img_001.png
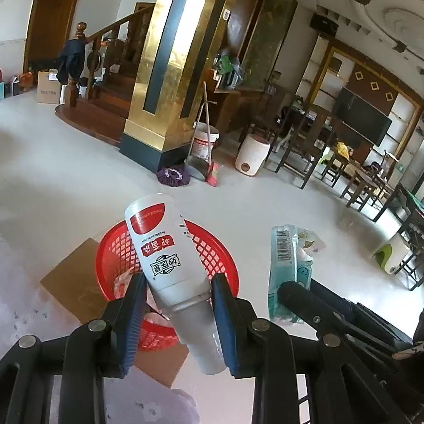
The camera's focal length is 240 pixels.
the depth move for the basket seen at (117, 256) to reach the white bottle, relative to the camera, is closer
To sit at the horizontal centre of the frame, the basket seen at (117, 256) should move right.
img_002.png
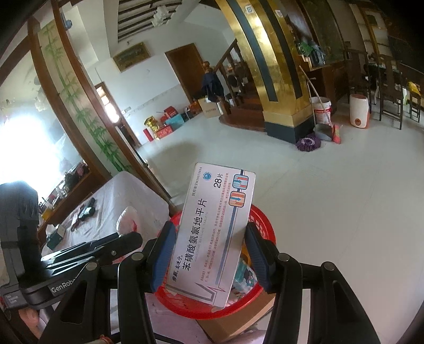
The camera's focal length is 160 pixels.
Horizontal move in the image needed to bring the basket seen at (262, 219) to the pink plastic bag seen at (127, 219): left.
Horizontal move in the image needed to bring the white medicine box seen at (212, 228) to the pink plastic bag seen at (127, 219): left.
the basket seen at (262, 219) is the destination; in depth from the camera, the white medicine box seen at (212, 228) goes farther
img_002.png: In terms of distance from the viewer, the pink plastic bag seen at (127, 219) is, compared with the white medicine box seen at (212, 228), farther.
